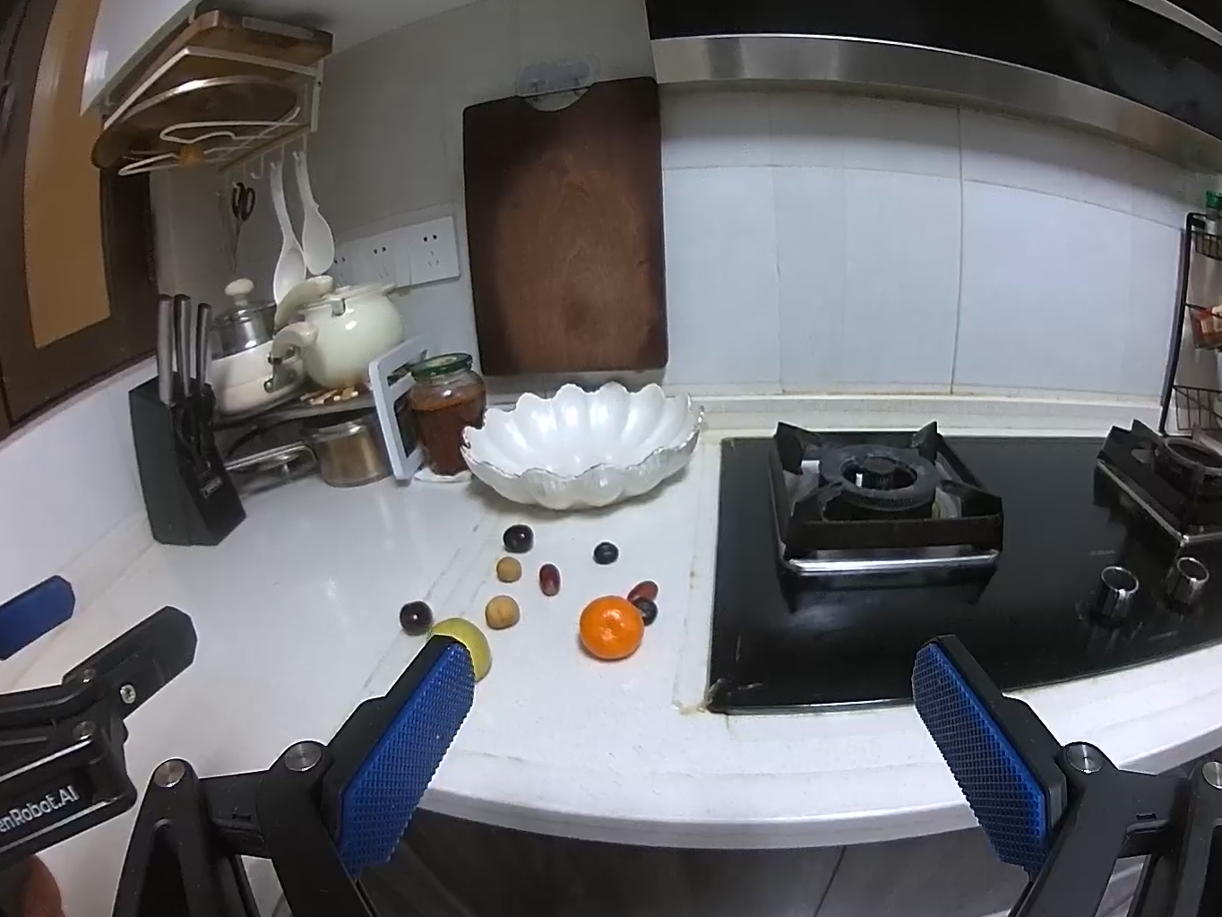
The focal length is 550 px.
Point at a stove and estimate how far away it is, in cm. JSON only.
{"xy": [1061, 573], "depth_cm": 41.2}
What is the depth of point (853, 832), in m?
0.256
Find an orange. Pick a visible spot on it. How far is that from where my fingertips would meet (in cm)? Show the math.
Where the fingertips would meet: pixel (697, 627), depth ≈ 12.9 cm
Orange: pixel (613, 629), depth ≈ 36.4 cm
Ahead = object depth - fingertip depth = 36.4 - 12.9 = 23.5 cm
Right of the fingertips ≈ -5.5 cm
Down from the fingertips ≈ 6.9 cm
Total distance = sqrt(ahead^2 + right^2 + down^2) = sqrt(23.5^2 + (-5.5)^2 + 6.9^2) = 25.1 cm
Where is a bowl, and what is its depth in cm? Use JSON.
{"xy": [573, 447], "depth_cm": 70.2}
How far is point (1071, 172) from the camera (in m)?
0.563
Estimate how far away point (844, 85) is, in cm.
54.7
